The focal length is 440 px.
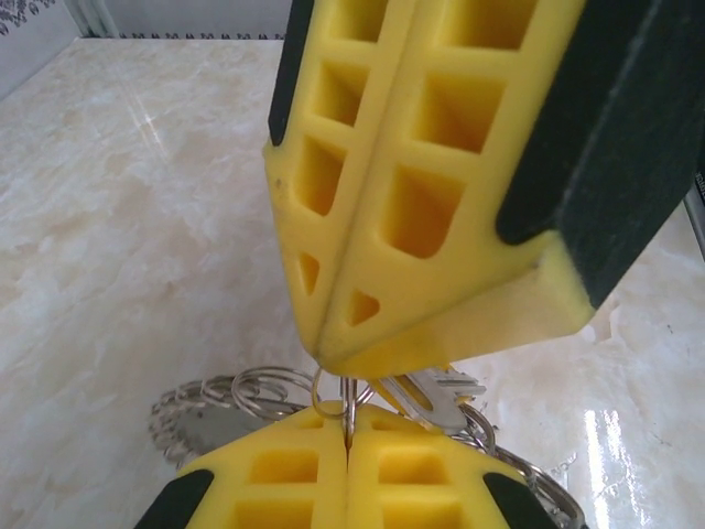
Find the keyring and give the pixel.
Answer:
(212, 405)

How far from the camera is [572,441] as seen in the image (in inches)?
8.82

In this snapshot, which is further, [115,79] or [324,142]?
[115,79]

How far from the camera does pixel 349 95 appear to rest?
6.7cm

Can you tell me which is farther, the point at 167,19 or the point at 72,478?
the point at 167,19

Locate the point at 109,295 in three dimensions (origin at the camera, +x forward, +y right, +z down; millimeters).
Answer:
(314, -172, 20)

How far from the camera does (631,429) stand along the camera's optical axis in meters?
0.225

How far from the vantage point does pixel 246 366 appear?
269 mm

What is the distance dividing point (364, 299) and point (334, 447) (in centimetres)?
2.8

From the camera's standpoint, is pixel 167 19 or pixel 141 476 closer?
pixel 141 476

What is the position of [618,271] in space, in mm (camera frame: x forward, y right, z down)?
(63, 40, 1)

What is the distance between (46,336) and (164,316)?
83 mm

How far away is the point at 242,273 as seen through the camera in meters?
0.315

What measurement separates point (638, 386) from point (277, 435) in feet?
0.793

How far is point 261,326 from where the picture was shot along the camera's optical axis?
28.5 cm

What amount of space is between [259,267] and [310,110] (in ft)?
0.848

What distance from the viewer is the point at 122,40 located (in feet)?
1.943

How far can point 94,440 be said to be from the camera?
0.249m

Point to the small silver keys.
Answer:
[441,386]
